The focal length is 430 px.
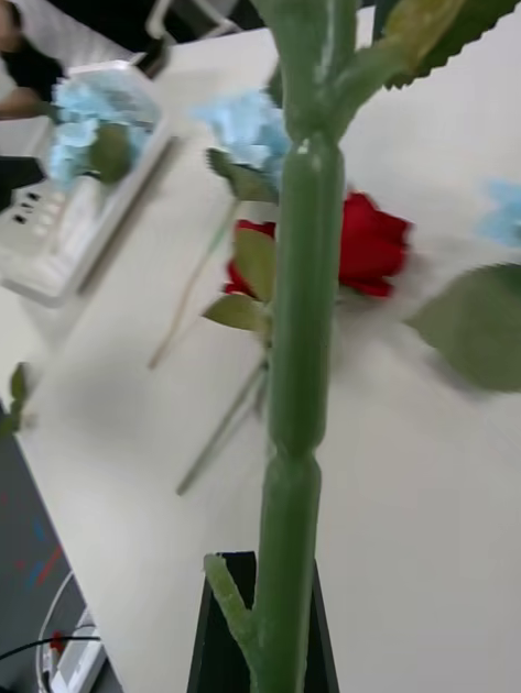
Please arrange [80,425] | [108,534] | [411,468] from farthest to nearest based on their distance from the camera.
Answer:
[80,425]
[108,534]
[411,468]

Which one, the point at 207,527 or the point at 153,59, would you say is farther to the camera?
the point at 153,59

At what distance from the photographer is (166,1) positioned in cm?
113.8

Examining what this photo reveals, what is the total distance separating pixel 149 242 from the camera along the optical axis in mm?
622

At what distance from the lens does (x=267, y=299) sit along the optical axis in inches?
13.72

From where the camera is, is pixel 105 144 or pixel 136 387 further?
pixel 105 144

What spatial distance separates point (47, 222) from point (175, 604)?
738 mm

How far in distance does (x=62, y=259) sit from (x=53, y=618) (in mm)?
1535

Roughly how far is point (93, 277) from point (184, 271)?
9.06 inches

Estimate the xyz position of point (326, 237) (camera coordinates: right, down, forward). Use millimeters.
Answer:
(10, -17, 68)

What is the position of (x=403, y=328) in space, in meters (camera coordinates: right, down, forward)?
(0.111, -0.014, 0.337)

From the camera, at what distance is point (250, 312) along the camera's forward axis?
36.0cm

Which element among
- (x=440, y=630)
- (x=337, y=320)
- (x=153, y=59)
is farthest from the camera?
(x=153, y=59)

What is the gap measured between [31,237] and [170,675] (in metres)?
0.774

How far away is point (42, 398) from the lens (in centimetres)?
65.3

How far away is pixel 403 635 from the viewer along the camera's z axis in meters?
0.264

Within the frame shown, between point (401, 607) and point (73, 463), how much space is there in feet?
1.398

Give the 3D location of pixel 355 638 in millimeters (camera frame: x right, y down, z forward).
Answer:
(62, 191, 279)

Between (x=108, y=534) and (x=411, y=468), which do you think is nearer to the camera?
(x=411, y=468)

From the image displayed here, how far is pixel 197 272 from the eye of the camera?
0.525 meters

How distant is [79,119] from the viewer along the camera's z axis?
635mm

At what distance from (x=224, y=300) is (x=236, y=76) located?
18.27 inches

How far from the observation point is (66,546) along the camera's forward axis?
1.623 feet
